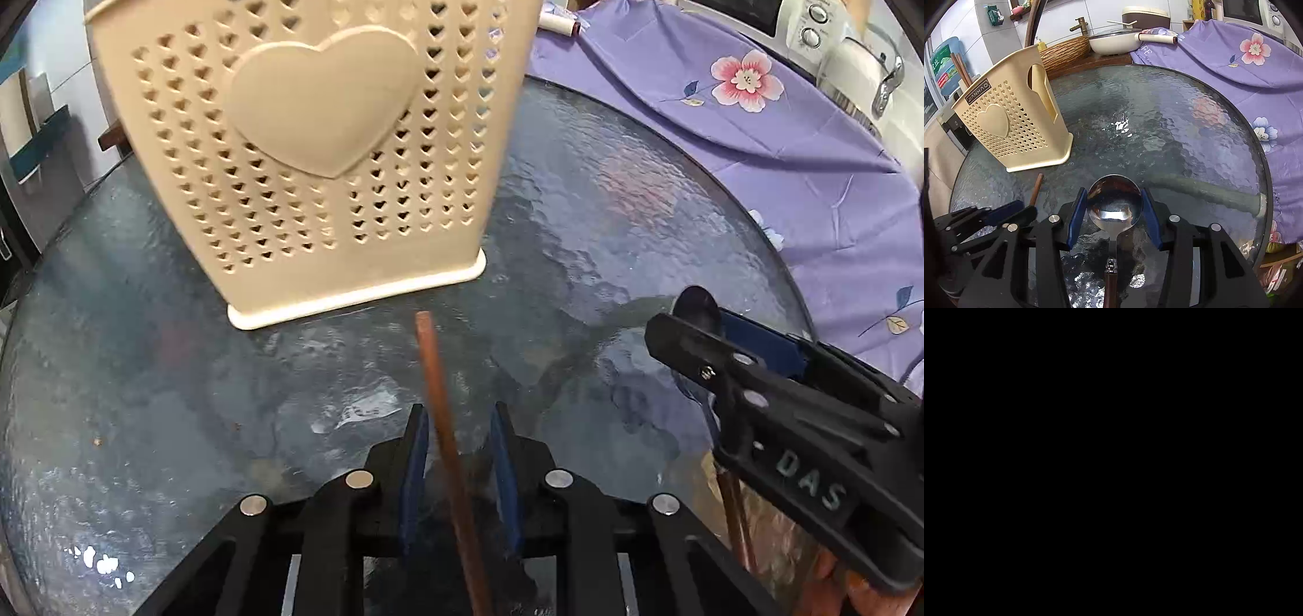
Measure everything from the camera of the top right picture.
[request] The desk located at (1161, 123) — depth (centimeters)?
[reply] around 21.8 cm
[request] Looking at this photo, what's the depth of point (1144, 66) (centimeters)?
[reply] around 42.2 cm
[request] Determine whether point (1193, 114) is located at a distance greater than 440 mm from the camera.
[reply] no
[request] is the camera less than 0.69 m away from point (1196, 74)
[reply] yes
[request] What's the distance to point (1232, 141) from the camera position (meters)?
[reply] around 0.169 m
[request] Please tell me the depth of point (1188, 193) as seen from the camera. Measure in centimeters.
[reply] around 13.9 cm
